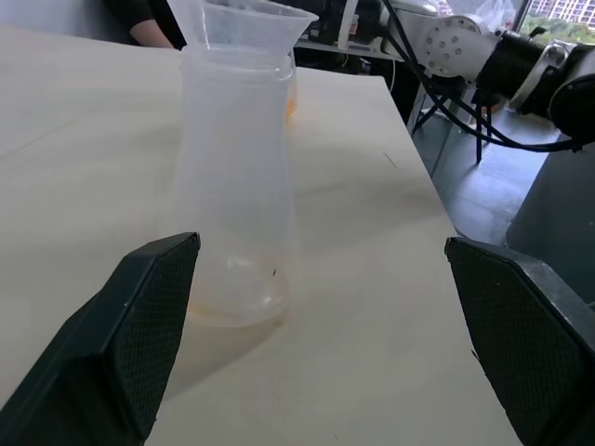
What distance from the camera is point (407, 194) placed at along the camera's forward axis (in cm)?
35.9

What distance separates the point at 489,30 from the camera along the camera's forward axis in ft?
1.062

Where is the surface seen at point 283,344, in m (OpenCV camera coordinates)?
(-0.007, 0.065, 0.197)

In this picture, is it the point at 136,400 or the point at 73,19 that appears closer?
the point at 136,400

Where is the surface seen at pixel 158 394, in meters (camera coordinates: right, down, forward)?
(-0.028, 0.034, 0.073)

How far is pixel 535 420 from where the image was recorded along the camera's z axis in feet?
0.217

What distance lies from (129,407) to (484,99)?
0.387 metres

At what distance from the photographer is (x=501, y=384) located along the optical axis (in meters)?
0.076

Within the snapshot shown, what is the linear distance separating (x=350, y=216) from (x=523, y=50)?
0.212m

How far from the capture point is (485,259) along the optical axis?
0.270 ft

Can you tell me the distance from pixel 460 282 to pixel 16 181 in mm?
344

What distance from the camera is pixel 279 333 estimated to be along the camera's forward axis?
7.96 inches

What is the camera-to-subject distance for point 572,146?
327mm

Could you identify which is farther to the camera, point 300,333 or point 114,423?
point 300,333

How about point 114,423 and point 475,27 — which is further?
point 475,27

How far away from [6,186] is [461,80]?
0.411 metres

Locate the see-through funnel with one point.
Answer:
(247, 21)

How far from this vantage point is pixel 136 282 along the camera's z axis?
0.068m
